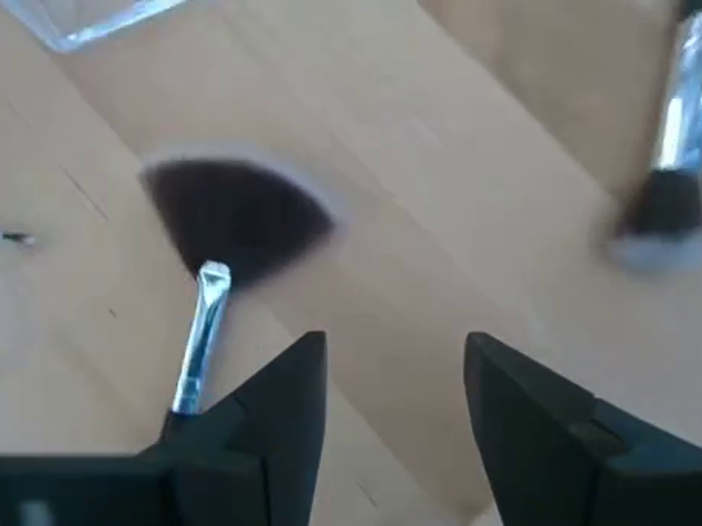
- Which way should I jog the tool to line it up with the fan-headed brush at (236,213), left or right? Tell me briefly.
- Hmm, left.
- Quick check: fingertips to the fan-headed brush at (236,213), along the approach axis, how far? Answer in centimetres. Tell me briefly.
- It's 4.5 centimeters.
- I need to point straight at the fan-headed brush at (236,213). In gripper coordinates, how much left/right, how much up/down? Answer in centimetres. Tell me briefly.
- Shift 4.4 centimeters to the left and 2.3 centimeters up.
